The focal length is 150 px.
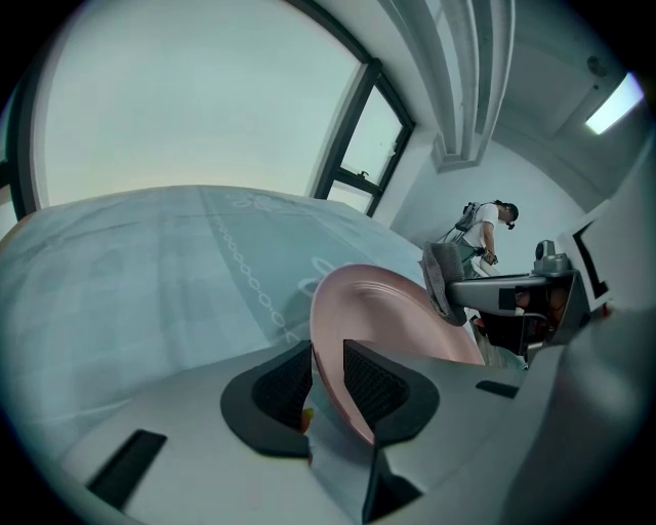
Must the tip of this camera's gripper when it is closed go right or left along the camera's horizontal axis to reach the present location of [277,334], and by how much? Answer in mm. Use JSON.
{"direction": "left", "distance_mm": 56}

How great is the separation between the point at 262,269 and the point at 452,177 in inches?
113.21

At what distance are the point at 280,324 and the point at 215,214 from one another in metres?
0.278

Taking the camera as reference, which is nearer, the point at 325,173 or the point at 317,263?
the point at 317,263

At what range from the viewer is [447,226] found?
2013 mm

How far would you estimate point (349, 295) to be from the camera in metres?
0.179

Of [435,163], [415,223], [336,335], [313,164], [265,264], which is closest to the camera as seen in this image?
[336,335]

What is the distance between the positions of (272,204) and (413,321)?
456 millimetres

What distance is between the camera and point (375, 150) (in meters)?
1.269

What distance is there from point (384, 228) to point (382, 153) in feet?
3.947

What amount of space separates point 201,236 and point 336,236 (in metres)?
0.297

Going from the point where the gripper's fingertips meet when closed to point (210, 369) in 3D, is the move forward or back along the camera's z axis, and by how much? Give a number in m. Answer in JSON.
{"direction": "back", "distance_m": 0.021}

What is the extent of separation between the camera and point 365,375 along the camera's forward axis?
0.072 m

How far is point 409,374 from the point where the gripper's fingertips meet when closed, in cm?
6.2

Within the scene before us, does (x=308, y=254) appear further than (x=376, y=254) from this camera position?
No

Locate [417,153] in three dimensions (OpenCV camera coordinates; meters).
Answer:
(0.971, -1.192, 1.333)

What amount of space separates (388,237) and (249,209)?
50.9cm

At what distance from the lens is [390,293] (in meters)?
0.245

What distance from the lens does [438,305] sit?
146 mm

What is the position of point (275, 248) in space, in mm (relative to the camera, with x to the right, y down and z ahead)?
(-88, -24, 252)

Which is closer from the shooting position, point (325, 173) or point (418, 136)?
point (325, 173)

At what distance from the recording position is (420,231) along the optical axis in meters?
2.303

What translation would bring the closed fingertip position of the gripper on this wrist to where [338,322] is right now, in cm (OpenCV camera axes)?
(0.3, 0.6, 3.9)

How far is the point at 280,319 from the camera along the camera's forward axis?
150mm

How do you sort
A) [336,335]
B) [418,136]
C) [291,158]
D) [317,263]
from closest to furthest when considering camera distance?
[336,335]
[317,263]
[291,158]
[418,136]

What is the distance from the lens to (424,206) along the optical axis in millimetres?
2180

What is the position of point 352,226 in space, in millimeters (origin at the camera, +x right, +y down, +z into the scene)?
(84, -129, 528)
